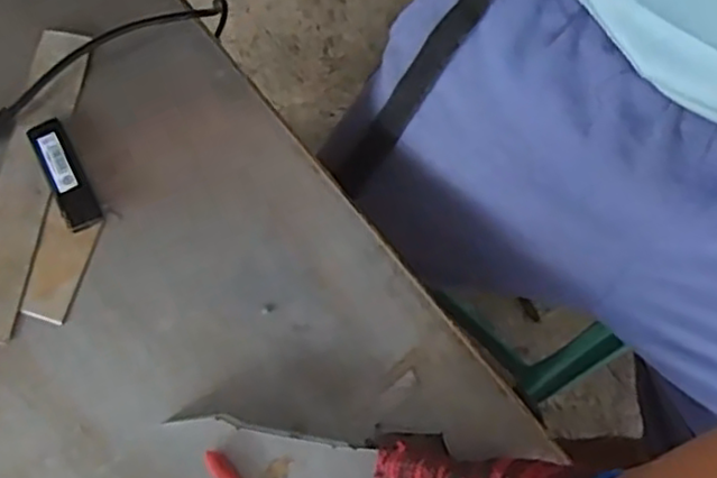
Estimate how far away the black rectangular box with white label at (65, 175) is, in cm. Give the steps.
Edge pixels: (40, 123), (90, 228)
True size ≈ 7.7 cm
Size in pixels = sqrt((90 - 40)^2 + (228 - 123)^2) = 116 px
Focal length ≈ 760 px
Distance = focal length * true size / size in pixels = 760 * 7.7 / 116 = 50.4 cm
